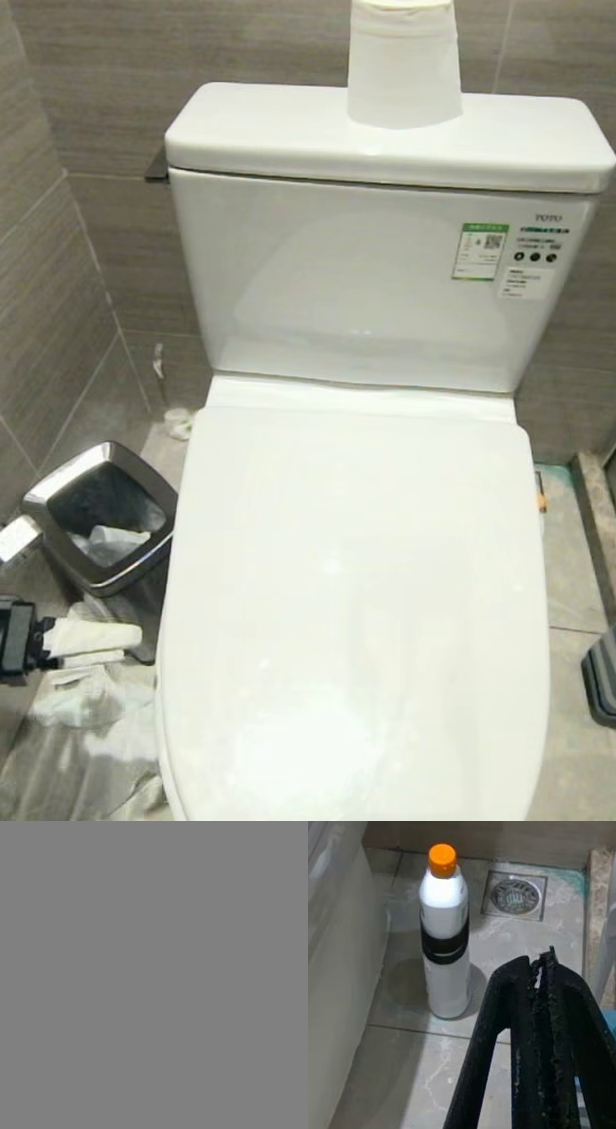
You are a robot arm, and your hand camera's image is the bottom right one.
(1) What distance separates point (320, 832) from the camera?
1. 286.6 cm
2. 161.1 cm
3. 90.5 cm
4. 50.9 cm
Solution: 4
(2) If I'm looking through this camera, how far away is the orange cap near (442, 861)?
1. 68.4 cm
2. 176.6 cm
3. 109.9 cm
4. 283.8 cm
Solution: 1
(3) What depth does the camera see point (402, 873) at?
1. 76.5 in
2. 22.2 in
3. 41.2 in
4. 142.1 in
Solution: 3
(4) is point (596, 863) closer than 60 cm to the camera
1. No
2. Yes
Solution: 1
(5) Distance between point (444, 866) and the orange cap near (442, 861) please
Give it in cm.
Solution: 0.6 cm.
